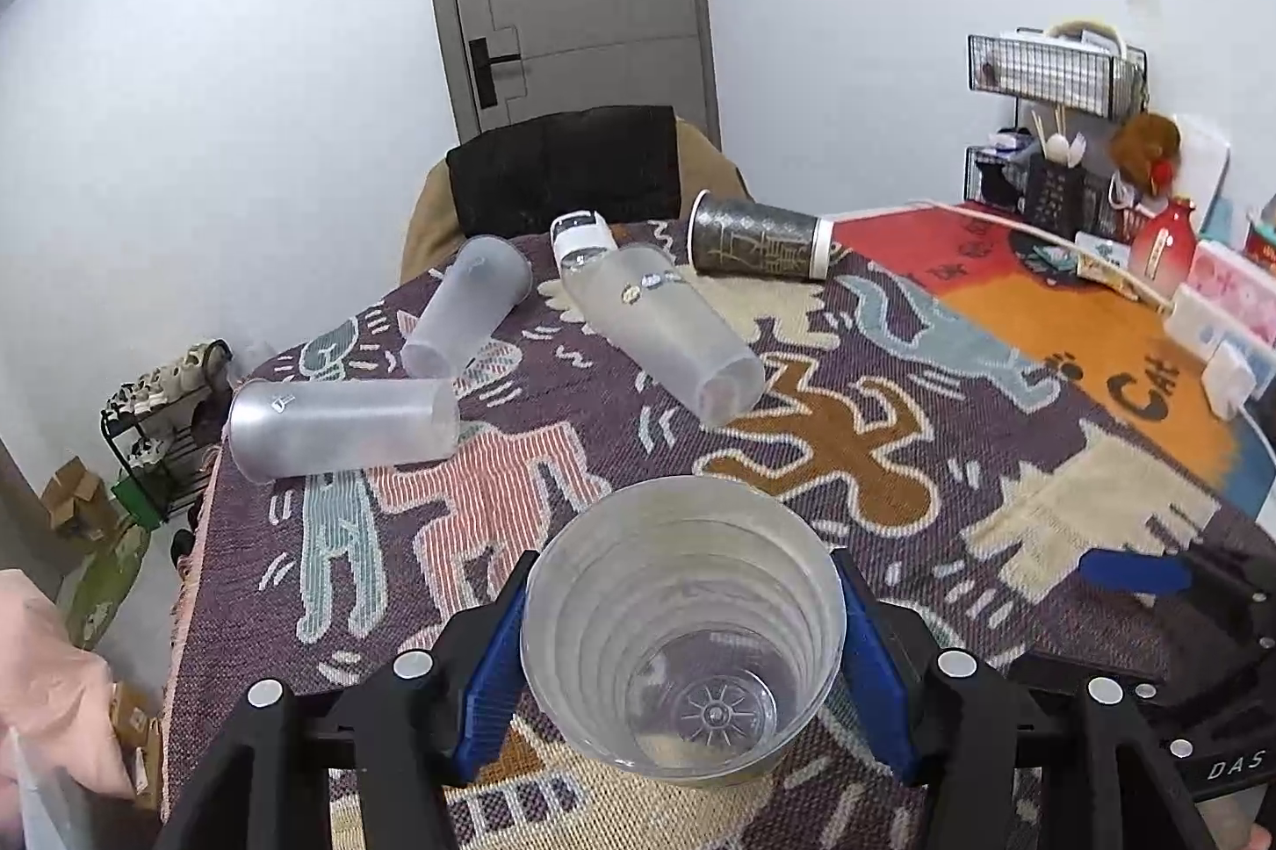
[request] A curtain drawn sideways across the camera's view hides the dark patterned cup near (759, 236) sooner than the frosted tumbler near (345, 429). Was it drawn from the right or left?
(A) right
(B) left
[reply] (A) right
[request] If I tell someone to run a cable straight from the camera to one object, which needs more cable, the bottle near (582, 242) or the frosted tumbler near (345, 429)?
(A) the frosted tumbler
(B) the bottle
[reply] (B) the bottle
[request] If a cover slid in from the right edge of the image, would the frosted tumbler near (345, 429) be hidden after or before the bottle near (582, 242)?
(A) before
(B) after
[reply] (B) after
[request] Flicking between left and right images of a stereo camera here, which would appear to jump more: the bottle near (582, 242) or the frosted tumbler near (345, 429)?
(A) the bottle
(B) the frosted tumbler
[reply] (B) the frosted tumbler
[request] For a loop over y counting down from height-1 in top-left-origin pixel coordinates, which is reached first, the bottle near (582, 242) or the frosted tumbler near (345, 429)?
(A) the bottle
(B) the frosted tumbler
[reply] (B) the frosted tumbler
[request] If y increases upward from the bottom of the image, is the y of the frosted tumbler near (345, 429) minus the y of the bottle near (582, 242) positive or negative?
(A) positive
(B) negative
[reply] (B) negative
